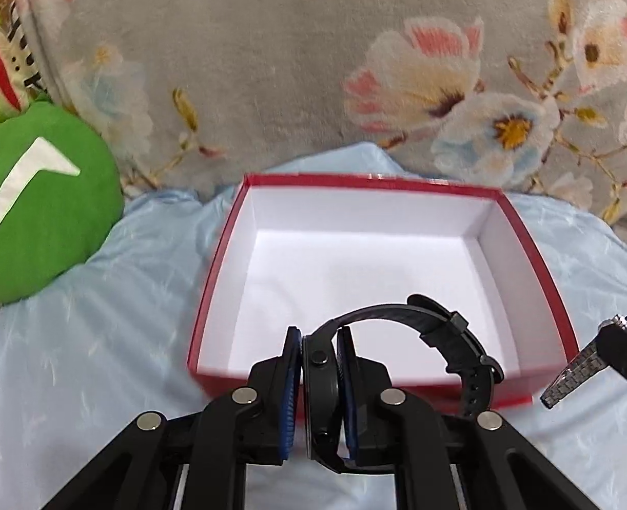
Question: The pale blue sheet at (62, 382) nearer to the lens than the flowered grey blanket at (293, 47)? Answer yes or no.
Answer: Yes

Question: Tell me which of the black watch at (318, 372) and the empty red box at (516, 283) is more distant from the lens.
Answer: The empty red box

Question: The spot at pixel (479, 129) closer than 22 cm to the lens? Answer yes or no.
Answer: No

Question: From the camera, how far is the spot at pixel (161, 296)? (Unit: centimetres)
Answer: ~34.4 cm

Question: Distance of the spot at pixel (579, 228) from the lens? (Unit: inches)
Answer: ~16.4 in

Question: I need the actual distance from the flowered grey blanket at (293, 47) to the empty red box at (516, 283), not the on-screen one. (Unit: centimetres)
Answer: ~38.2 cm

